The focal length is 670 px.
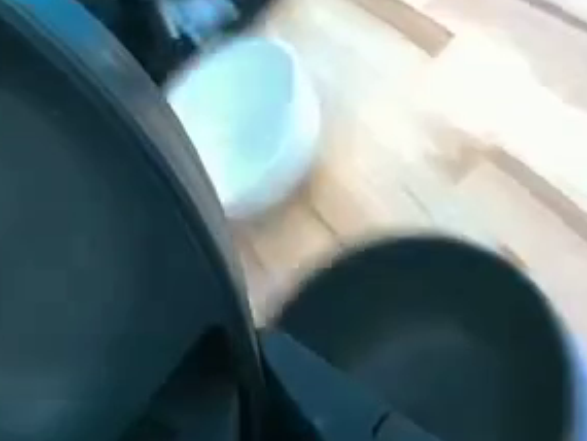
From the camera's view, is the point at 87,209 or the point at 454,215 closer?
the point at 87,209

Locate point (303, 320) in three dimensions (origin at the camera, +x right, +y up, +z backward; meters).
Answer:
(0.004, -0.049, -0.332)

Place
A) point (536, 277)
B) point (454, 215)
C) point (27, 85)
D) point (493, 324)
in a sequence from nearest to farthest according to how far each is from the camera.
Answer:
point (27, 85) → point (493, 324) → point (536, 277) → point (454, 215)

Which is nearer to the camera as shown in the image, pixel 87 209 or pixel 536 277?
pixel 87 209

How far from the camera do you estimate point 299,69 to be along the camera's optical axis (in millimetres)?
491

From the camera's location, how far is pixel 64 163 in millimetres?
116

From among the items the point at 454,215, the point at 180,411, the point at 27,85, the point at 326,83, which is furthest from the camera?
the point at 326,83

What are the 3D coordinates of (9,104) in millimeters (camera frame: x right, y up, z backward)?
(-50, 20, -112)

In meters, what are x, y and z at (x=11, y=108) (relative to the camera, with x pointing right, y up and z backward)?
(-0.049, 0.020, -0.113)

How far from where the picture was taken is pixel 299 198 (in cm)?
53.3

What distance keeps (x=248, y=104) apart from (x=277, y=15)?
137 mm

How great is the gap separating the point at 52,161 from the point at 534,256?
0.353 m

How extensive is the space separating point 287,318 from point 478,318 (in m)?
0.087

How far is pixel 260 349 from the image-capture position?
9.6 cm

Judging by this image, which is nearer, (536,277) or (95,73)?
(95,73)

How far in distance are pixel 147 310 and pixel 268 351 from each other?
37 mm

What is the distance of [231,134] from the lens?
562mm

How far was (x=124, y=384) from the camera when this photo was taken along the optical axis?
0.130m

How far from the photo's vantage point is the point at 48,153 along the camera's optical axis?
0.116 m

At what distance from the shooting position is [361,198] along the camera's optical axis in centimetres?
50.1

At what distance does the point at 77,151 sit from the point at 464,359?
24.5 centimetres

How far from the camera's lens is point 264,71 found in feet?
1.741

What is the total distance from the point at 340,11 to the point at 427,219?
9.02 inches
